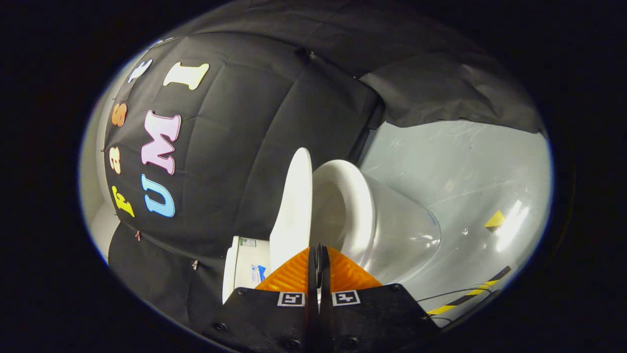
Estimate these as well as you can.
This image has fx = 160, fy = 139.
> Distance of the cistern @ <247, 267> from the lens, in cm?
42.5 cm
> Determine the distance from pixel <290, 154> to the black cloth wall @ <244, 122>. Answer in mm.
324 mm
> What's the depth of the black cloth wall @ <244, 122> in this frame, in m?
0.700 m
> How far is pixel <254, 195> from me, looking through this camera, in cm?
90.8 cm
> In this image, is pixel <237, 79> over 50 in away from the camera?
No
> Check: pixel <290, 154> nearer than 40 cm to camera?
No
